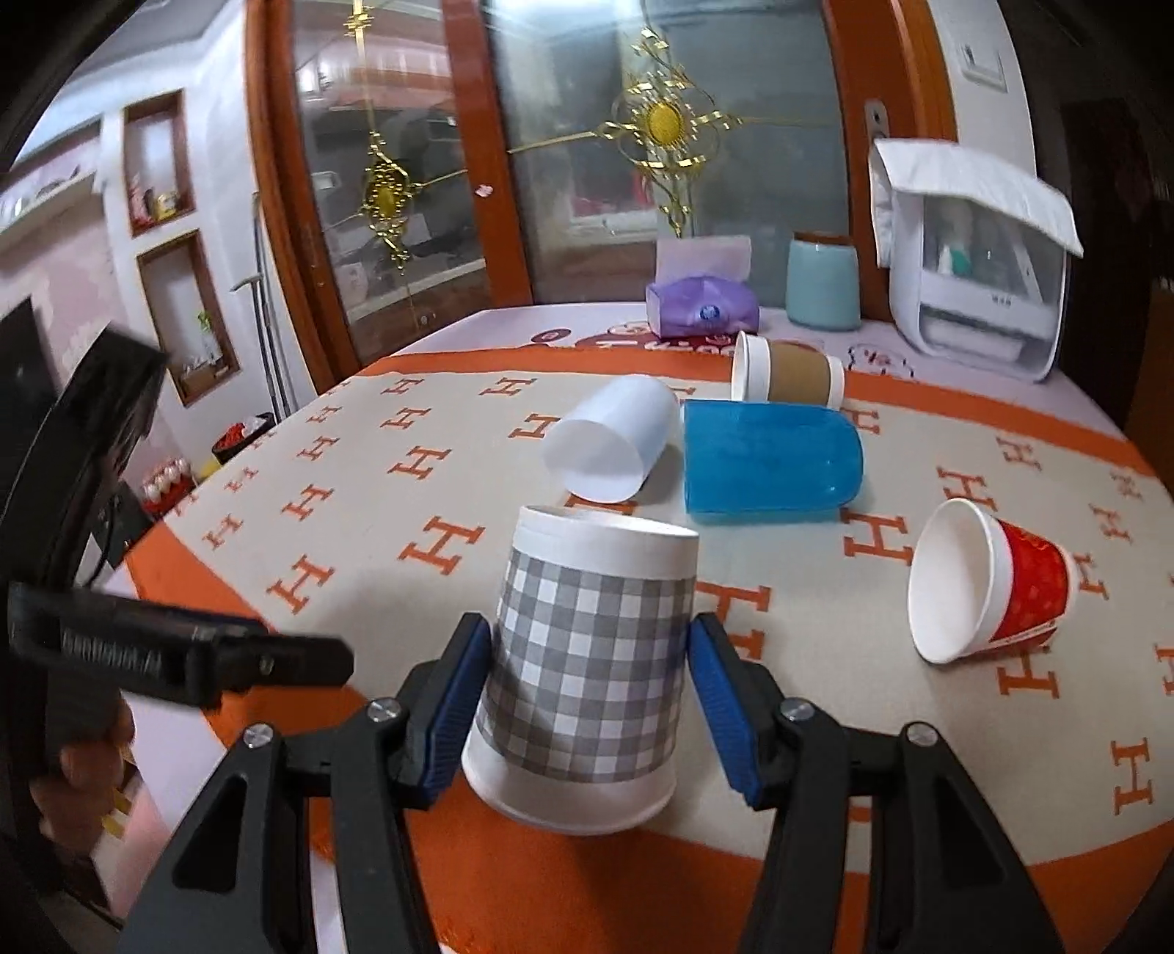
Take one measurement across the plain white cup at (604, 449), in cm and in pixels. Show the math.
Physical size ≈ 9.6 cm
Edge pixels: (563, 485), (672, 392)
Size in pixels = sqrt((672 - 563)^2 + (485 - 392)^2) = 143 px
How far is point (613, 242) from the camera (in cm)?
70.4
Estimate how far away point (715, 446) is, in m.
0.223
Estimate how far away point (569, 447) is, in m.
0.267
